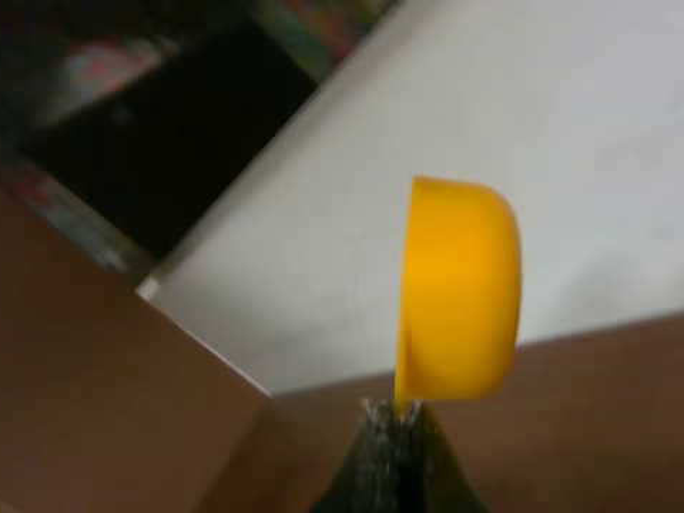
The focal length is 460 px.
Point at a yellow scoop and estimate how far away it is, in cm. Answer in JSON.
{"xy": [460, 271], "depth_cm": 9.5}
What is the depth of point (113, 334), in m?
0.946
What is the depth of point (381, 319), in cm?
68.5
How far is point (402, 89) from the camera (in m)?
0.420
